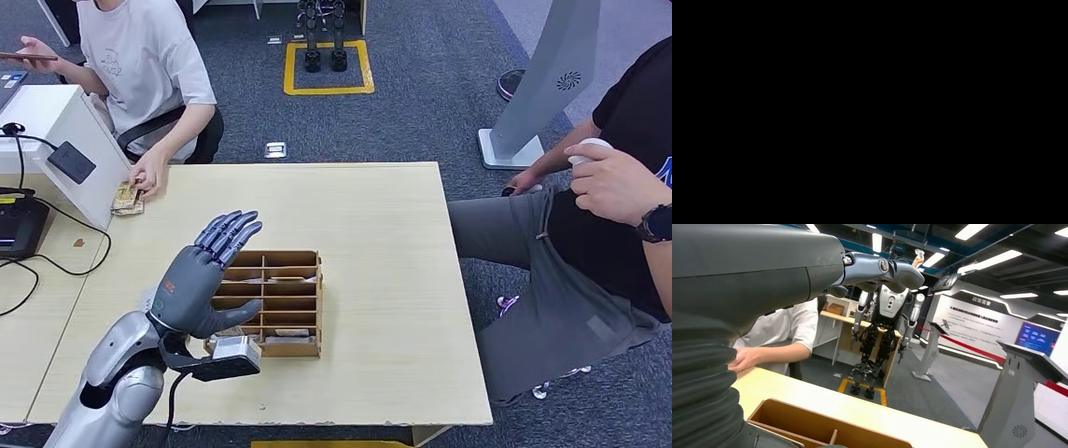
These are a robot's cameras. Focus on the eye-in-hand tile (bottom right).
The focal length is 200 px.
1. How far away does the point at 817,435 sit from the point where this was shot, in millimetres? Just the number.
229
